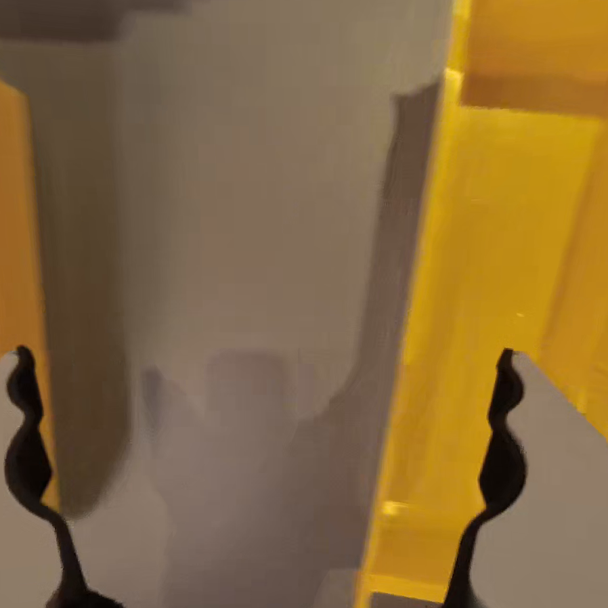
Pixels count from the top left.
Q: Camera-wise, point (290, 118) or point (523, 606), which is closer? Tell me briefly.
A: Point (523, 606), I think.
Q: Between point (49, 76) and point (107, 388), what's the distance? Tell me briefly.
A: Approximately 7.1 inches.
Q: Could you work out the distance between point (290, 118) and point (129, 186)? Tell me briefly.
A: Looks like 3.9 inches.
